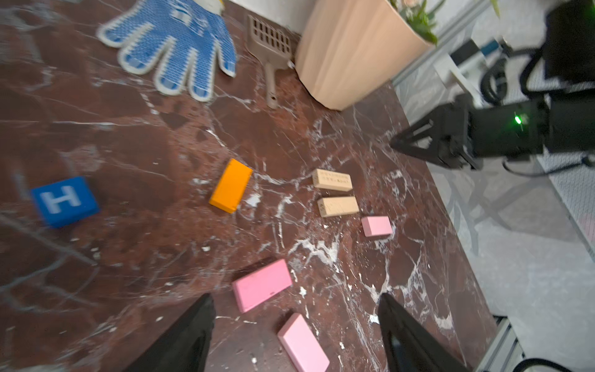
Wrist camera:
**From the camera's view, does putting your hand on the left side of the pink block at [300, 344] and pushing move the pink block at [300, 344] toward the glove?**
no

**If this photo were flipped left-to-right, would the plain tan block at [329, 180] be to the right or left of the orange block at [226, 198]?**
left

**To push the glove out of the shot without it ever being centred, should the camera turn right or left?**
right

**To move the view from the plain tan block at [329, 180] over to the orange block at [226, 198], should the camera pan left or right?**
left

